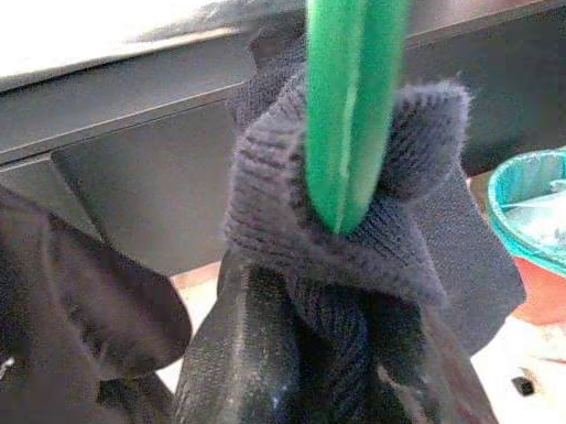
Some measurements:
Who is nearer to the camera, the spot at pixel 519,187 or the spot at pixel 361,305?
the spot at pixel 361,305

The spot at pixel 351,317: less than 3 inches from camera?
yes

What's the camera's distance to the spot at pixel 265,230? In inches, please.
about 2.4 inches

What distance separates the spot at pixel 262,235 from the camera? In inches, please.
about 2.5 inches

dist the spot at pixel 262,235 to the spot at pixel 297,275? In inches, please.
about 0.3 inches

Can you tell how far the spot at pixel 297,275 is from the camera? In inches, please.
about 2.5 inches

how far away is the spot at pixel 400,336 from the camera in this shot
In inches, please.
about 2.4 inches

